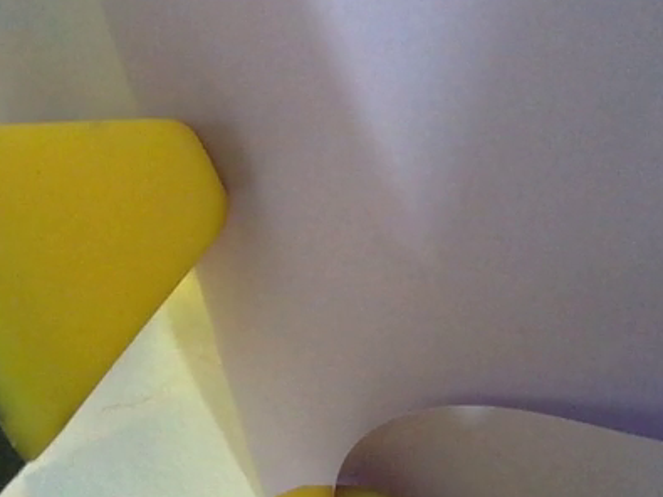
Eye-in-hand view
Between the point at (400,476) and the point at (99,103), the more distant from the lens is the point at (99,103).
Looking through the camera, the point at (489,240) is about 71 mm away.
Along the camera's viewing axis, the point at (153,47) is 98 mm out.
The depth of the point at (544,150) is 64 mm.
